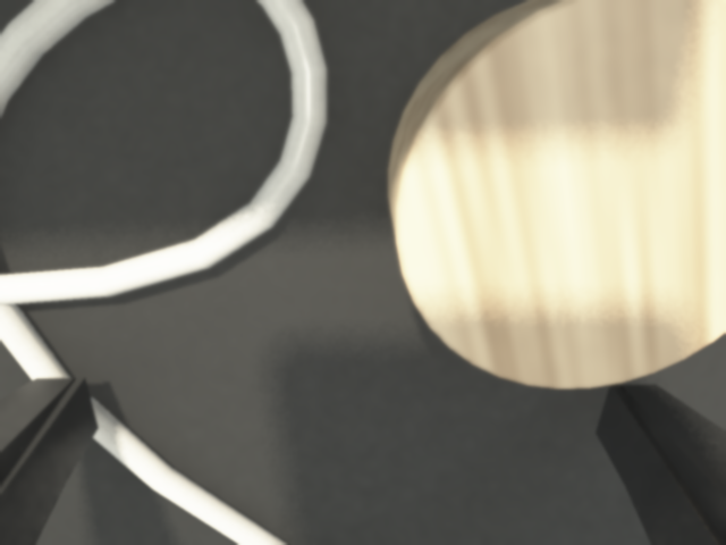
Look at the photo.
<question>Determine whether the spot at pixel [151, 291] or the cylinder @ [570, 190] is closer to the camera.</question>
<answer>cylinder @ [570, 190]</answer>
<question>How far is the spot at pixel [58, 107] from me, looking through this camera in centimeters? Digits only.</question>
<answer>8.0</answer>
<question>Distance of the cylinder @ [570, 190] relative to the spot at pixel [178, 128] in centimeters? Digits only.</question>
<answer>5.8</answer>
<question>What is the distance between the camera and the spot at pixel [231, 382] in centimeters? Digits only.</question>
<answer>10.2</answer>
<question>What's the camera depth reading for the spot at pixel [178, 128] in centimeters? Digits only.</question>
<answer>8.2</answer>
